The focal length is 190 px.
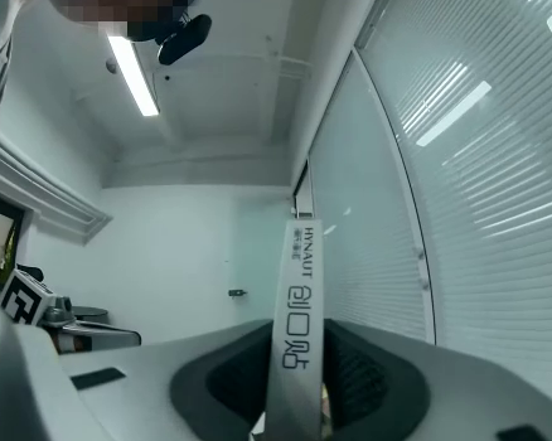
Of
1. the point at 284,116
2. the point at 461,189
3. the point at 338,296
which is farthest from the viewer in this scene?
the point at 284,116

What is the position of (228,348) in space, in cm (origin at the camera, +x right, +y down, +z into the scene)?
(-2.2, 5.4, 7.1)

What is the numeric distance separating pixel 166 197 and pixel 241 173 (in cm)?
112.5

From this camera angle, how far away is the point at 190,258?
7.656 feet

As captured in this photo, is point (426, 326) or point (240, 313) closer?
point (426, 326)

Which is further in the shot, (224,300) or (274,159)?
(274,159)

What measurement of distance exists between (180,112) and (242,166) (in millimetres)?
1259

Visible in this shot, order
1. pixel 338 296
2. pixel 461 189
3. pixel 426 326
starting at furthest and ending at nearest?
pixel 338 296, pixel 426 326, pixel 461 189

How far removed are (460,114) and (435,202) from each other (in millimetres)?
265

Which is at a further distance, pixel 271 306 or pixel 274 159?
pixel 274 159

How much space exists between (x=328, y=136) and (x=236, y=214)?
165.3 cm

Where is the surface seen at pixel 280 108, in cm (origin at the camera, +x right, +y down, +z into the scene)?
(2.5, -163.4, 256.0)

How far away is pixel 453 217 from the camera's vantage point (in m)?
0.38

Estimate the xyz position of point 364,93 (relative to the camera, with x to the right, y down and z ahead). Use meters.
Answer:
(0.437, -0.666, 0.803)

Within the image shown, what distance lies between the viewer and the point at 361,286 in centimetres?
86.7

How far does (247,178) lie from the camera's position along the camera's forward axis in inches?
110.37

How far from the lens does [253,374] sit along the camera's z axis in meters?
0.08

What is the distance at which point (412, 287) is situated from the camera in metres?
0.51

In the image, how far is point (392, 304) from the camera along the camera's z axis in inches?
24.09

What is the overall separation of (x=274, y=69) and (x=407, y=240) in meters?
2.37

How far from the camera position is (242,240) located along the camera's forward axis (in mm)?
2480

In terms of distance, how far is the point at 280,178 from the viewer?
112.91 inches

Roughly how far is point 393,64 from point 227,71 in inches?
86.36
